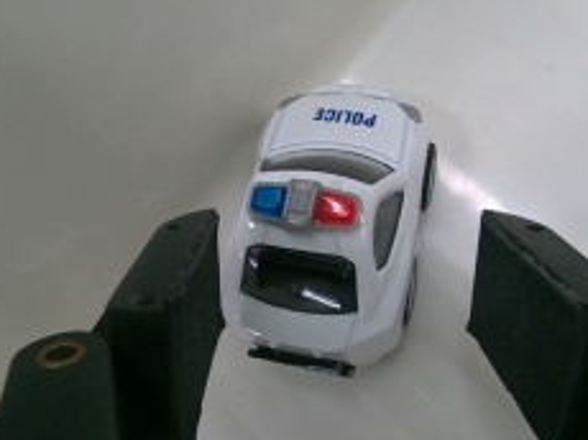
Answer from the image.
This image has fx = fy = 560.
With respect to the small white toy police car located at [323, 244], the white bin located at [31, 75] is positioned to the left in the frame.
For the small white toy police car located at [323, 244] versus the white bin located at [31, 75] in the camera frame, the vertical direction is down.
